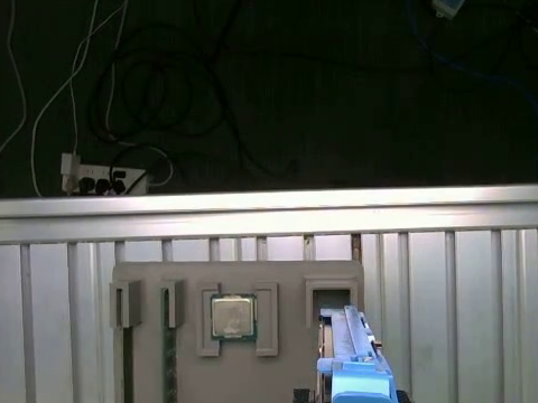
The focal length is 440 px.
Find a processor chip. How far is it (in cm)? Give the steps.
Pixel: (232, 310)
Opposite edges: (233, 294), (233, 338)
Span in pixels = 338 - 294 = 44 px
Physical span: about 3.5 cm
Distance = focal length * physical span / span in pixels = 440 * 3.5 / 44 = 35.0 cm
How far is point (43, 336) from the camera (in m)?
0.37
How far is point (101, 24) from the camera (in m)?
1.19
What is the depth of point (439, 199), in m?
0.37
